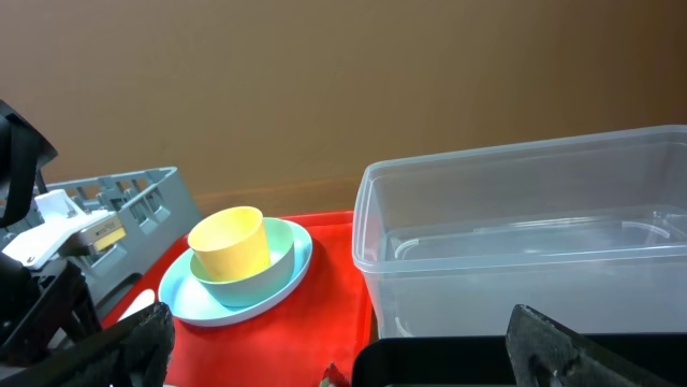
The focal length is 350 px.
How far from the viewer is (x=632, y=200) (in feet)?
1.213

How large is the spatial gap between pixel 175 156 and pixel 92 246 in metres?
0.411

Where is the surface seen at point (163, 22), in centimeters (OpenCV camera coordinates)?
(-28.7, -27.7, 56.2)

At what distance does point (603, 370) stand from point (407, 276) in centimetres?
17.4

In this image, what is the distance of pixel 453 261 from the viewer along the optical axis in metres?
0.230

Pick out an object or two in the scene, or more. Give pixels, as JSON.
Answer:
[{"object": "clear tub", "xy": [525, 237]}]

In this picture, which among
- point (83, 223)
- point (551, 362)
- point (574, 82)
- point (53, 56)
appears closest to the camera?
point (551, 362)

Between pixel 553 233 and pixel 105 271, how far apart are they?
0.505 metres

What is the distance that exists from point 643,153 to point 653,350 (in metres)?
0.218

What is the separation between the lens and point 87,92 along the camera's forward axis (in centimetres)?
63.5

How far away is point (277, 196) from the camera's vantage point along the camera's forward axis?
2.035 feet

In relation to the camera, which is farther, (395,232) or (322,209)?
(322,209)

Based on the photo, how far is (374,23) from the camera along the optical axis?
0.523 meters

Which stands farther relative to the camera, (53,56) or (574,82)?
(53,56)

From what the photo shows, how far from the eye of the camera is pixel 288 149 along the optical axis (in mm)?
636

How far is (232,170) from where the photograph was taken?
66.9 centimetres

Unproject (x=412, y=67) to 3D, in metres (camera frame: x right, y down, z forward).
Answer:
(0.114, -0.196, 0.545)

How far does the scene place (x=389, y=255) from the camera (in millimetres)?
399
